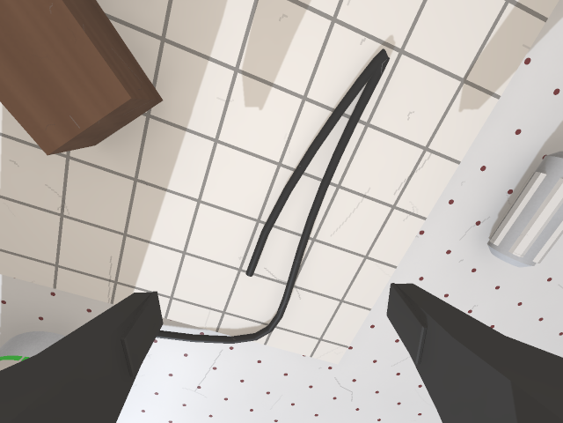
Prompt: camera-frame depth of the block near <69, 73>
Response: 3.0in.

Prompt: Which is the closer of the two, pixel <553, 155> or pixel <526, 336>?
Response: Pixel <553, 155>.

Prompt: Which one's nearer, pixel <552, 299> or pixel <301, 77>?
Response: Pixel <301, 77>.

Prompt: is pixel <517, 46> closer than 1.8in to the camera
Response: No.

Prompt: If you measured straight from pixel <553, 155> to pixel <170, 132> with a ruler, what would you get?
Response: 5.9in.

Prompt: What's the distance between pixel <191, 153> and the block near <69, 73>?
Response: 1.7in.

